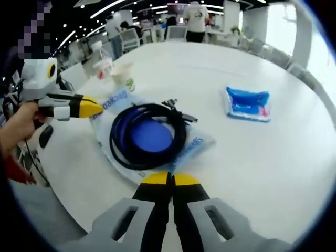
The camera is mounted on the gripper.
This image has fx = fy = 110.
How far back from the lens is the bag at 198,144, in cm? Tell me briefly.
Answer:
14.7 centimetres from the camera.
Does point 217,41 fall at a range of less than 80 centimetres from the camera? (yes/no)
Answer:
No
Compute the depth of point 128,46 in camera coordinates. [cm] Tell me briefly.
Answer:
Estimated at 211.7 centimetres.
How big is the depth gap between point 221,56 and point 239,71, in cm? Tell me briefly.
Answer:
Close to 12.5 centimetres.
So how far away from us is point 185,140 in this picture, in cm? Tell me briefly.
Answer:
It's 15.4 centimetres away.
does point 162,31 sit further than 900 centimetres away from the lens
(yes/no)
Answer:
No
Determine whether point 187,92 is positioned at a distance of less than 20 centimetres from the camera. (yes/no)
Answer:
No
